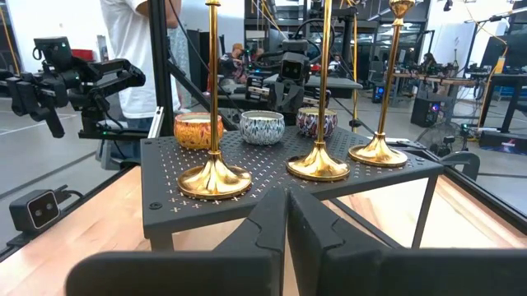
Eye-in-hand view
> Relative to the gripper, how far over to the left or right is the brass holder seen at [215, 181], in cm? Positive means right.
-5.0
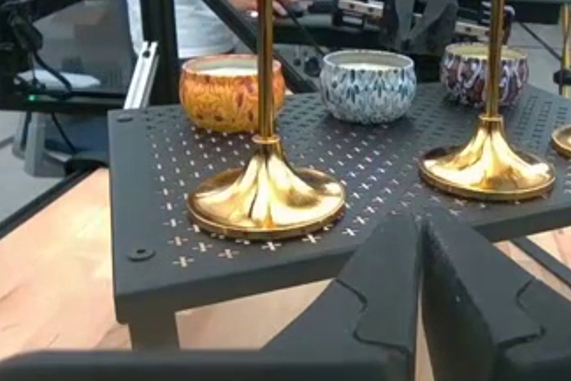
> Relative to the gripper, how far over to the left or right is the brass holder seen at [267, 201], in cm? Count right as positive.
-5.0
